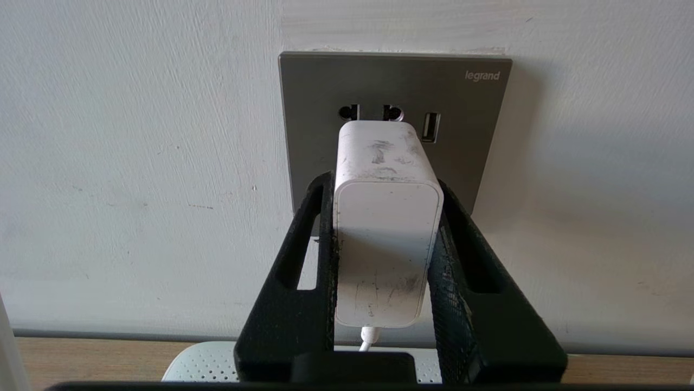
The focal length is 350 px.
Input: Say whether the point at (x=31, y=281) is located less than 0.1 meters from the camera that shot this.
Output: no
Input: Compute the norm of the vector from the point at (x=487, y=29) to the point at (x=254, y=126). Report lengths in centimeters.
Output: about 10.6 centimeters
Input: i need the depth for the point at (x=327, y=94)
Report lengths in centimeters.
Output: about 14.3 centimeters
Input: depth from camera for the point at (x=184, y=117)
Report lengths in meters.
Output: about 0.160 meters
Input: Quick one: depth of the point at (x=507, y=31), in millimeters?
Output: about 140 millimeters
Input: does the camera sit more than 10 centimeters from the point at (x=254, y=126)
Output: yes
